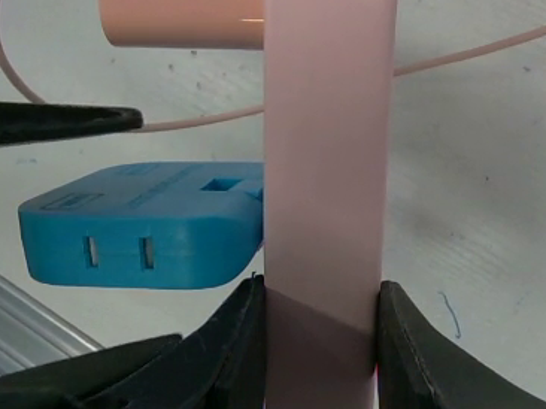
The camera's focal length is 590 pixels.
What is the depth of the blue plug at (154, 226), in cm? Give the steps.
True span ≈ 5.2 cm
Edges: (21, 226), (261, 226)
Span in pixels = 261 - 21 = 240 px
Depth = focal length × true span / span in pixels = 590 × 5.2 / 240 = 12.8 cm
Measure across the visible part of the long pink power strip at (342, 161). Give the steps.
True span ≈ 2.6 cm
Edges: (266, 161), (387, 162)
Span in pixels = √((387 - 266)² + (162 - 161)²) = 121 px
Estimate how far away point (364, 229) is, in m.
0.130
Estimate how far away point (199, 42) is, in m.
0.139
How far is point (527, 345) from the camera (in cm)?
26.8
